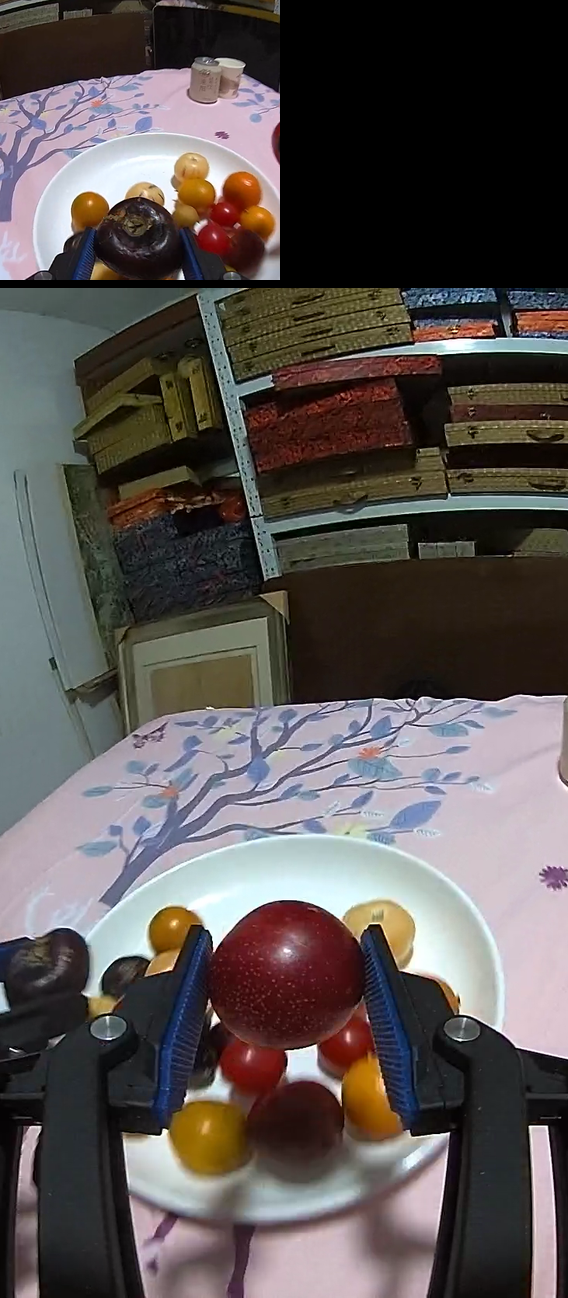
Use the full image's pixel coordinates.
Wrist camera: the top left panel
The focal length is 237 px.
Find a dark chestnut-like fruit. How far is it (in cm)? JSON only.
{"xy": [140, 245], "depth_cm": 10.3}
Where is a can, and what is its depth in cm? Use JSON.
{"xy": [204, 80], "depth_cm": 44.4}
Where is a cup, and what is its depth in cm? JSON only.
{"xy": [230, 78], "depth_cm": 46.3}
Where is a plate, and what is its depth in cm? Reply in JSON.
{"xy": [102, 160], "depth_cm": 29.1}
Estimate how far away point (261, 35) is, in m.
1.200
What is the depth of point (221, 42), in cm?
117.5
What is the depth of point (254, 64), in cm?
131.7
